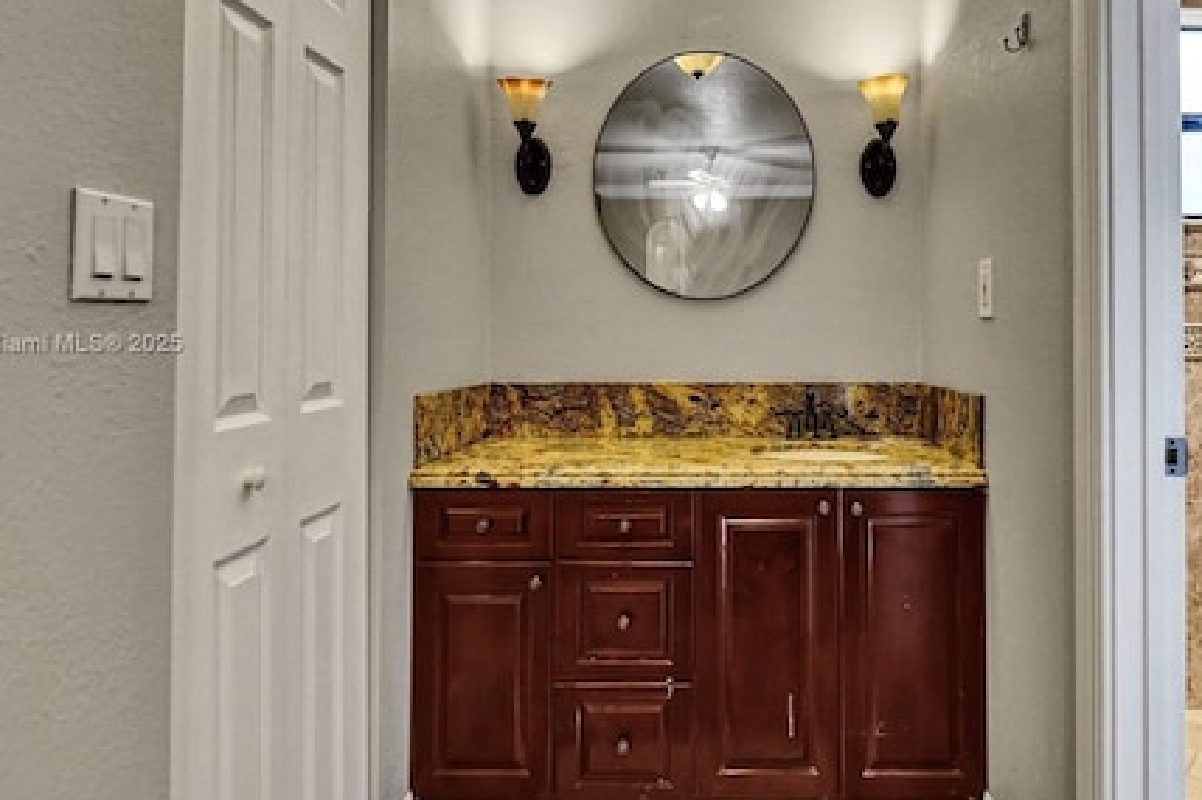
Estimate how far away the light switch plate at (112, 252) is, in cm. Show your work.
Edges: (111, 192), (111, 302)
Actual span ~ 12.8 cm
Span in the image = 302 - 192 = 110 px
Focal length ~ 920 px
Distance = focal length * actual span / span in the image = 920 * 12.8 / 110 = 107.1 cm
